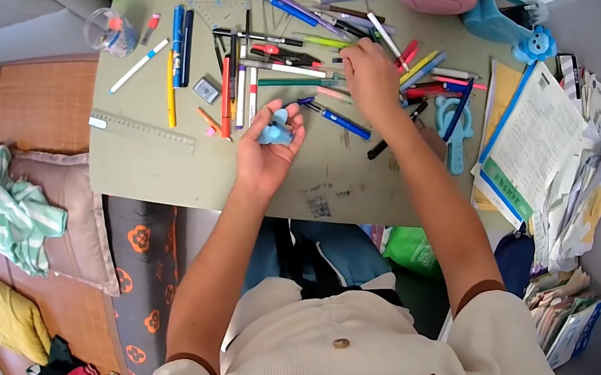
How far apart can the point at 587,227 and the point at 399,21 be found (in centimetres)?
72.4

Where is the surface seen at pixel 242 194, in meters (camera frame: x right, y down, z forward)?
(-0.074, 0.009, 0.381)

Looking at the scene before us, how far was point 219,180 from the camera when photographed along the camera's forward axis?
451mm

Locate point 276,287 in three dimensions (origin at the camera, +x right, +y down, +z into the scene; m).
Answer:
(-0.034, 0.142, 0.409)

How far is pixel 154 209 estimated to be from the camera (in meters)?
0.803

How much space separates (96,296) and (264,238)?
660 millimetres

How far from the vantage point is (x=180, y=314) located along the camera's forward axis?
0.312 metres

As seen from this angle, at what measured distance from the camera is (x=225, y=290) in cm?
34.4

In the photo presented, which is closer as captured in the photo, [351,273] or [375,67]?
[375,67]

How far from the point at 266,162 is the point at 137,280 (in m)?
0.662

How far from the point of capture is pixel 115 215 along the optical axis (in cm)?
73.3

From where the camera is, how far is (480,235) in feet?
1.030

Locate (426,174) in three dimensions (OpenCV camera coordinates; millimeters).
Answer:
(153, -15, 343)

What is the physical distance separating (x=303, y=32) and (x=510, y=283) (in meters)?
0.670

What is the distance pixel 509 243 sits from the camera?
0.527 m

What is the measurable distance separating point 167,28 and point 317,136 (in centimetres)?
30.2

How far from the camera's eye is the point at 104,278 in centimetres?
72.7

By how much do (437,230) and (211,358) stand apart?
1.035 ft

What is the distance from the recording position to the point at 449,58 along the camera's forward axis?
446mm
